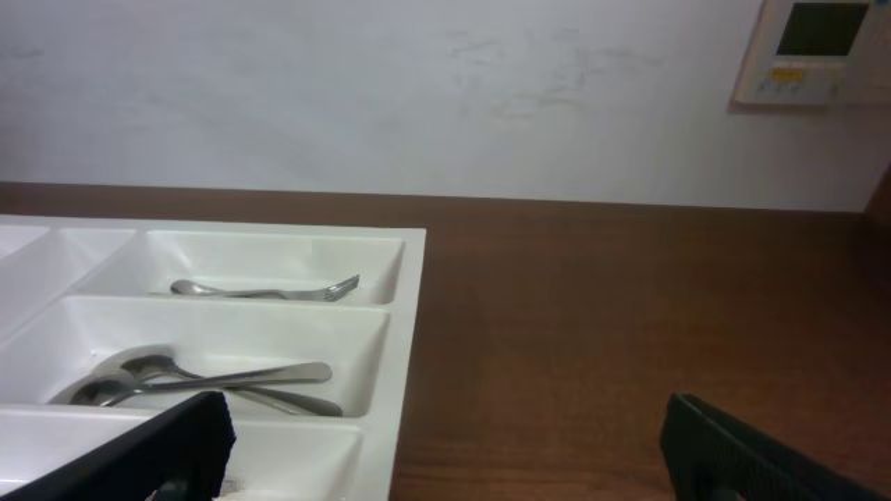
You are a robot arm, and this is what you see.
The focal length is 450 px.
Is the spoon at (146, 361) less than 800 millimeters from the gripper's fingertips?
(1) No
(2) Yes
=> (2) Yes
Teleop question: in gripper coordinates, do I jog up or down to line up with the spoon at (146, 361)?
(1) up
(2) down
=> (2) down
